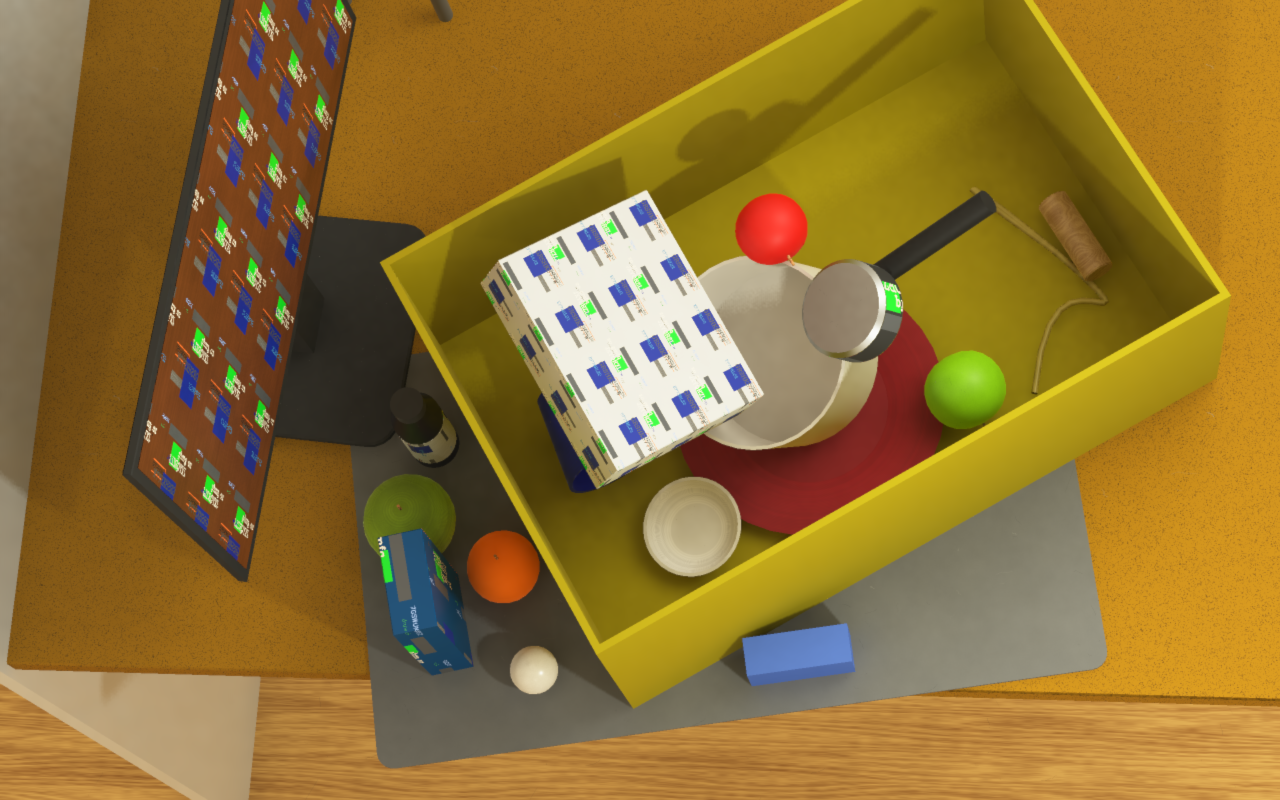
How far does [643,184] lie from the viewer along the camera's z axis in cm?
260.6

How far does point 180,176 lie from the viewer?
2786mm

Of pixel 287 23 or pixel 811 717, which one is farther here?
pixel 811 717

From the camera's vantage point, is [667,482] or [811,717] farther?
[811,717]

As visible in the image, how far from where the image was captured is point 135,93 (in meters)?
2.820

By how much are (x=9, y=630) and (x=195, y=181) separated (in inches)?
23.04

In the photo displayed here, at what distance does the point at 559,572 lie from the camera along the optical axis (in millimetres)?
2381

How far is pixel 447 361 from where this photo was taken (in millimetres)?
2616

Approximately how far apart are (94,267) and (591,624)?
0.657m

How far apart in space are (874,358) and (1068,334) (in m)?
0.189

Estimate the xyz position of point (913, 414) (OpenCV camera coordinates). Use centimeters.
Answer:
(24.6, 1.3, 259.6)

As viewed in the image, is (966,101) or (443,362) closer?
(443,362)

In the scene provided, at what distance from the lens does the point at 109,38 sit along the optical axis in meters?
2.842

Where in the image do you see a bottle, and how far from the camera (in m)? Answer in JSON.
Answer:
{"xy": [423, 427], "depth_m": 2.564}

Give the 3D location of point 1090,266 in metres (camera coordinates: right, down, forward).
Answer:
(0.406, -0.120, 2.595)

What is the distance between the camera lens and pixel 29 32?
8.840 feet

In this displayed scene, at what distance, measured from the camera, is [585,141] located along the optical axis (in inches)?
107.85

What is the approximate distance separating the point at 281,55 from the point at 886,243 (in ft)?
1.924
